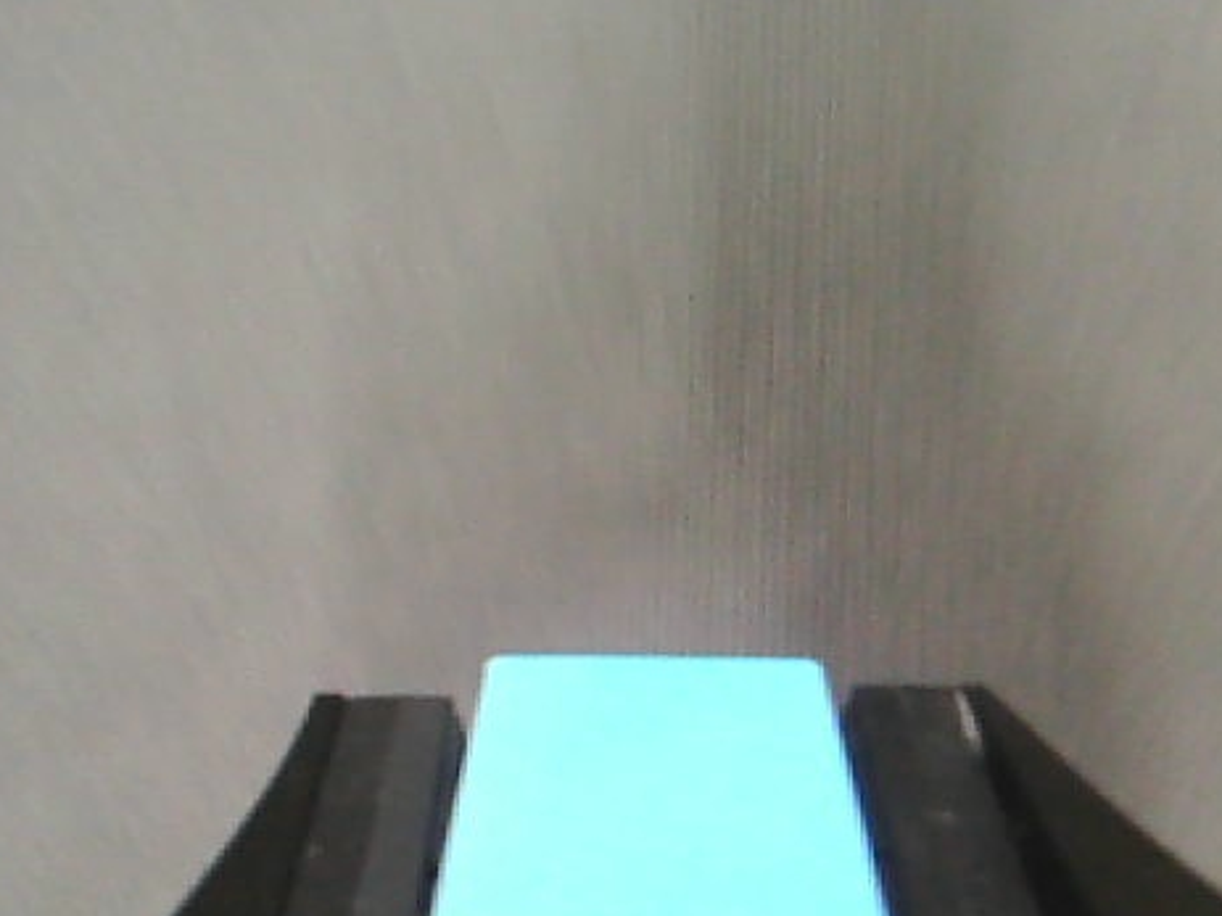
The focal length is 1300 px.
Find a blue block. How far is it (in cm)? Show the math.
Pixel: (661, 914)
Edges: (439, 883), (877, 883)
Span in pixels = 877 - 439 = 438 px
Real span ≈ 2.7 cm
Distance from the camera = focal length × real span / span in pixels = 1300 × 2.7 / 438 = 8.0 cm
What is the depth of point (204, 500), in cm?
25.0
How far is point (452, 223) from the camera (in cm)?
24.7
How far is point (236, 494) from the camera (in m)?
0.249
